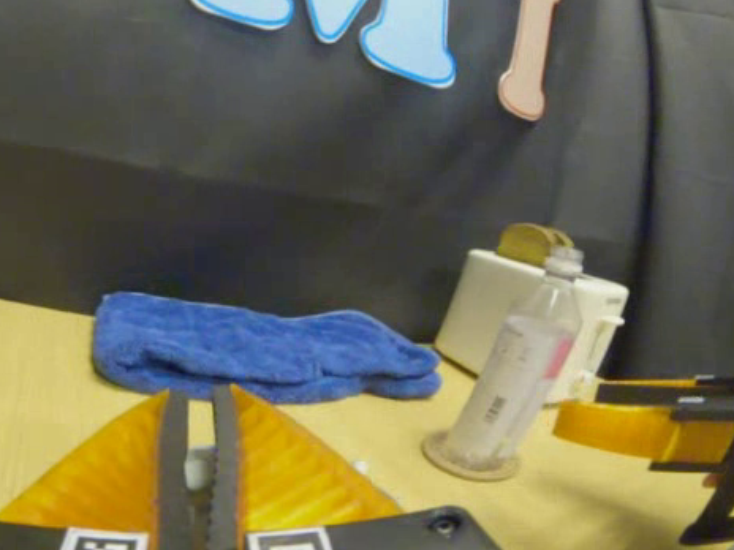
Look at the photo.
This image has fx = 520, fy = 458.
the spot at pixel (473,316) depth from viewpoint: 67 cm.
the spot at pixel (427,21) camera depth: 59 cm.
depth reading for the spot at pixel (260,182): 53 cm.
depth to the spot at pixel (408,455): 40 cm.
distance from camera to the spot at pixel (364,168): 59 cm.
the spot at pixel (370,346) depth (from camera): 59 cm.
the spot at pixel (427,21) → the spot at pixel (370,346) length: 47 cm.
